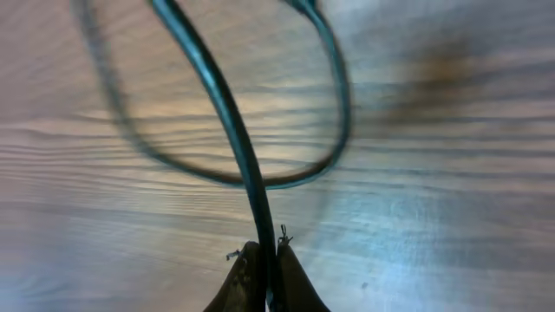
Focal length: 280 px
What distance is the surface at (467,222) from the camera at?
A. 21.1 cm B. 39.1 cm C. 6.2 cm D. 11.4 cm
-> D
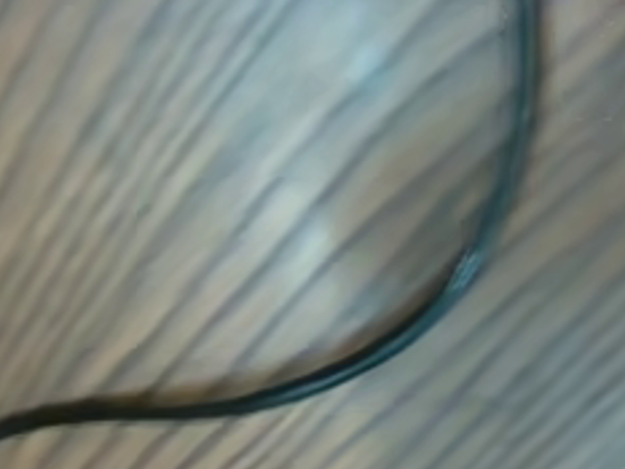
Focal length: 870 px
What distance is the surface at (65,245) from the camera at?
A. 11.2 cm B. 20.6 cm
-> B
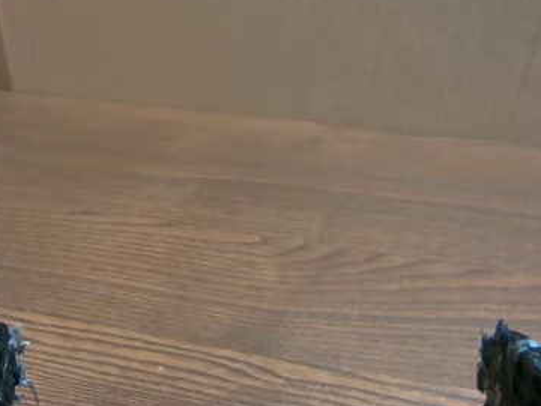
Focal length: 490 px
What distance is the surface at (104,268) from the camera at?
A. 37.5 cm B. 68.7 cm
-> A
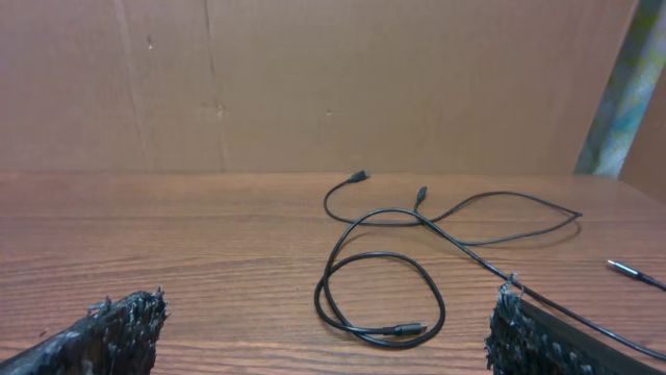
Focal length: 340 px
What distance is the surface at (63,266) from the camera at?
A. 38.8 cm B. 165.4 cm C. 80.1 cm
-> A
